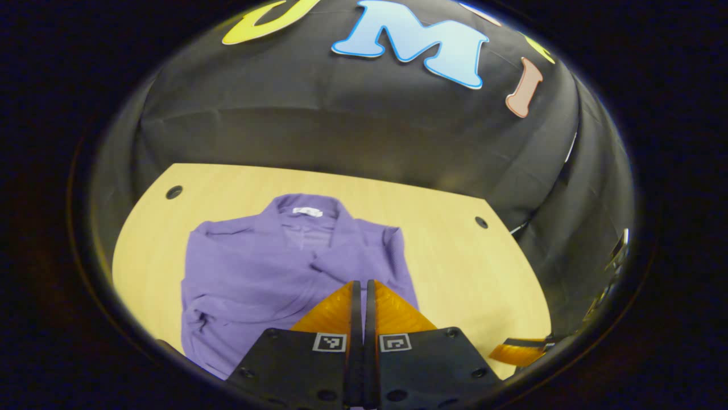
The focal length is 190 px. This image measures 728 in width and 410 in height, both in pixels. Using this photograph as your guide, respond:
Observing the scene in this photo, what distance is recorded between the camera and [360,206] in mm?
438

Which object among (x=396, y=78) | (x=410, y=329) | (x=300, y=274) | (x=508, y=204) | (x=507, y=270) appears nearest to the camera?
(x=410, y=329)

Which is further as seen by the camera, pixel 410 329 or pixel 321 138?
pixel 321 138

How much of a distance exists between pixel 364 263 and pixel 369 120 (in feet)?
1.191

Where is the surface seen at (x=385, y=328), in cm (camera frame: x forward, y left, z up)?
(7.6, -1.2, -7.2)

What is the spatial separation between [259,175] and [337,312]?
480mm

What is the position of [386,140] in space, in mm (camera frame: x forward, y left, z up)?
(440, -60, 202)

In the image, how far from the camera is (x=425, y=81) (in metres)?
0.307

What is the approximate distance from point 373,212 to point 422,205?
6.39 inches

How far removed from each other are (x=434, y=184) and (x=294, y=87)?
1.719 feet

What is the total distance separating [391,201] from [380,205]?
0.137 ft

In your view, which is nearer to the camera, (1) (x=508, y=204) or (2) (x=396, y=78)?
(2) (x=396, y=78)

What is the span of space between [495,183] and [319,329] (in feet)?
2.358

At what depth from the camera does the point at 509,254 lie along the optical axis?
436 mm

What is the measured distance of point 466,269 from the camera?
0.357 metres

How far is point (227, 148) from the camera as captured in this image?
415mm

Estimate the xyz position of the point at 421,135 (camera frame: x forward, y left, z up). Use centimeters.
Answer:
(42.3, -15.2, 22.0)

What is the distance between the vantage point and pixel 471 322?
25.2cm

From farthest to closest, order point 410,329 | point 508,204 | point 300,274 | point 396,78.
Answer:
point 508,204
point 396,78
point 300,274
point 410,329

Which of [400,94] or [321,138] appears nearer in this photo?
[400,94]

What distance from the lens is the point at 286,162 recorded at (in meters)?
0.473

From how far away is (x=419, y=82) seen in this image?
312 mm

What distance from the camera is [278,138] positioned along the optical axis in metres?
0.417
